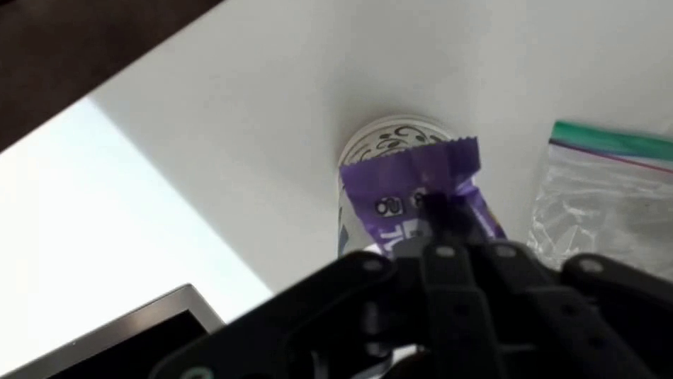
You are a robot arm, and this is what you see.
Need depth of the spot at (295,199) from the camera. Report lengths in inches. Roughly 14.3 in.
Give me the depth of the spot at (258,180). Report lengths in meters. Roughly 0.360 m.
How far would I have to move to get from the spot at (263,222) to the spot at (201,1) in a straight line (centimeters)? Roughly 99.6 cm.
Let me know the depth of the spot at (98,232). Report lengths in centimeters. Roughly 39.7 cm.
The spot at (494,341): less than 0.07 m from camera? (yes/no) No.
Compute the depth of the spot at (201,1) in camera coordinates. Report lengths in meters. Roughly 1.214 m.
